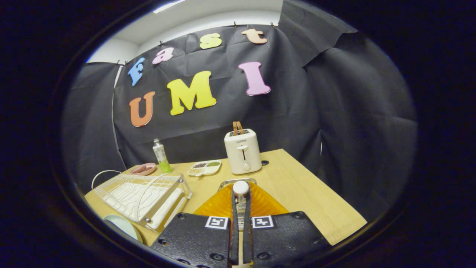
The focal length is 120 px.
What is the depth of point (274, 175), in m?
0.40
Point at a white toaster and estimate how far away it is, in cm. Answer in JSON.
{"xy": [242, 147], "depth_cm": 40.7}
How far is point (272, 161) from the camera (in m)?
0.54
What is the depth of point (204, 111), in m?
0.70
